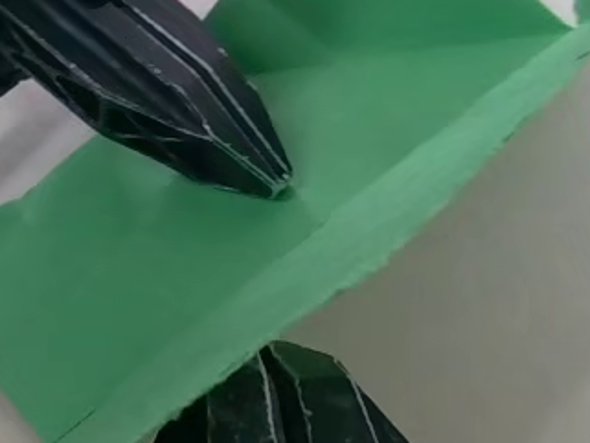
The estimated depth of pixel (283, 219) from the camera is fourteen centimetres.
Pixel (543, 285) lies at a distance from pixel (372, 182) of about four centimetres.
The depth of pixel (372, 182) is fourteen centimetres.
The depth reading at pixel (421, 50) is sixteen centimetres.
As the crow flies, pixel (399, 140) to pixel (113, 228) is six centimetres.
